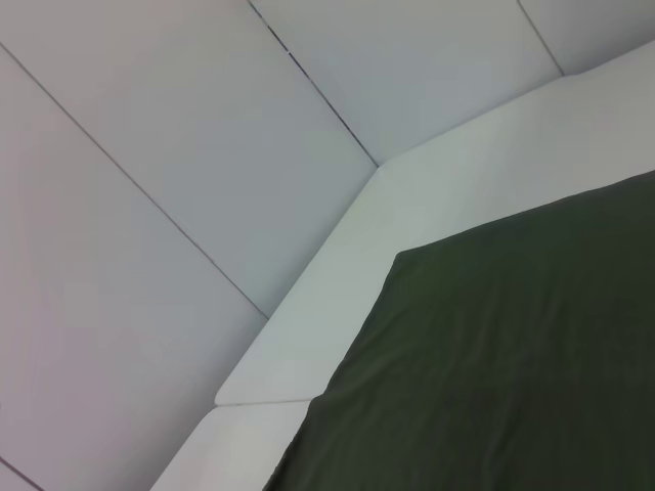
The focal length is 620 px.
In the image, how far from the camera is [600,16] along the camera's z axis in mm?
837

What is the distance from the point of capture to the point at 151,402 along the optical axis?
885mm

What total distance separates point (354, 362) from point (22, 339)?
0.437m

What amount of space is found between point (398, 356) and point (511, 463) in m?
0.212

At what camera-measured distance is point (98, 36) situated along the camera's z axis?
2.974 feet

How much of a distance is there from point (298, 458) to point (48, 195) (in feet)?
1.645

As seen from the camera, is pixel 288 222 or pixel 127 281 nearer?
pixel 127 281

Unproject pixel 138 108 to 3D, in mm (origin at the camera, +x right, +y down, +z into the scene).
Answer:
(-290, -207, 928)

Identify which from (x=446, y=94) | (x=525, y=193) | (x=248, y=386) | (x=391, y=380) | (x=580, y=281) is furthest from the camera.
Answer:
(x=446, y=94)

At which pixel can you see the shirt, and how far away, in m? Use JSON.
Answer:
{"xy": [512, 358], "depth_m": 0.516}

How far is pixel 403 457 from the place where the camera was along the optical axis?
51.1 centimetres

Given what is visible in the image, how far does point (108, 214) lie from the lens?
88.5 centimetres

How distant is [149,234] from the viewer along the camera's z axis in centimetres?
91.6

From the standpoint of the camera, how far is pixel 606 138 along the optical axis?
0.695 metres

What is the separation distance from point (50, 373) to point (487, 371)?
0.579 meters

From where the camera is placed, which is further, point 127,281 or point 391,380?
point 127,281

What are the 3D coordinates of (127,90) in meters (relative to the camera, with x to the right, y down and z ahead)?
(-0.304, -0.232, 0.921)

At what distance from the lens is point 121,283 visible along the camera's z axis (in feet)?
2.897
